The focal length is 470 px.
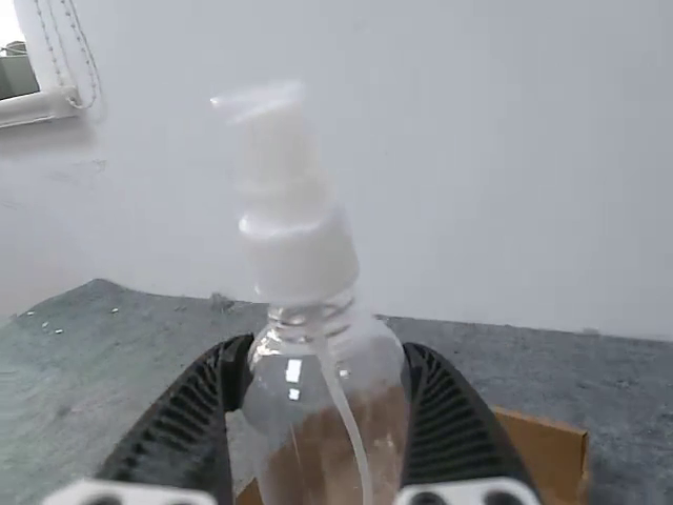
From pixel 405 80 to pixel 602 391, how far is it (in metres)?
0.292

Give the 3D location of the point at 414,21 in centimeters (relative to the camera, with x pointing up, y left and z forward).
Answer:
(18.5, -5.4, 38.1)

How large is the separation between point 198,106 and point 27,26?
0.201 metres

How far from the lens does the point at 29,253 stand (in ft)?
2.397

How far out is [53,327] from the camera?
61.1 cm

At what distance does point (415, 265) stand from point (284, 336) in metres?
0.384

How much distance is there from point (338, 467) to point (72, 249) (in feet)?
2.322

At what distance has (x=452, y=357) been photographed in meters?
0.426

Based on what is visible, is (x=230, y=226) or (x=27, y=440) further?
(x=230, y=226)

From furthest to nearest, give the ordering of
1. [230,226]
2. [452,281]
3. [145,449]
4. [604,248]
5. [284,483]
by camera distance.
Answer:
[230,226] → [452,281] → [604,248] → [284,483] → [145,449]

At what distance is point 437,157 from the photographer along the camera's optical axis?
1.374 feet

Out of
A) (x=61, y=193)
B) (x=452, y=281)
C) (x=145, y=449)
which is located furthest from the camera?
(x=61, y=193)

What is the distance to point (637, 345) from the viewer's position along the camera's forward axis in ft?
1.321

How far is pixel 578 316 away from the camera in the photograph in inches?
16.81

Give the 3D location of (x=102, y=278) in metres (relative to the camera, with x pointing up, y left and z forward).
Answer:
(-0.036, 0.353, 0.687)

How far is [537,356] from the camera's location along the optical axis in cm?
41.0

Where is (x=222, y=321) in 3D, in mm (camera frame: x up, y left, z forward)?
(-80, 146, 556)

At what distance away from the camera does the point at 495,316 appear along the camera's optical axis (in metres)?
0.461

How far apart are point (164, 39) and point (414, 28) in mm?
257

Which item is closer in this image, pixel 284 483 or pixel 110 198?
pixel 284 483

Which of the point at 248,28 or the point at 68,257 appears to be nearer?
the point at 248,28

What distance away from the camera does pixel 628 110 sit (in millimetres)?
349

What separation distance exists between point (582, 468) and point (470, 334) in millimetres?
202
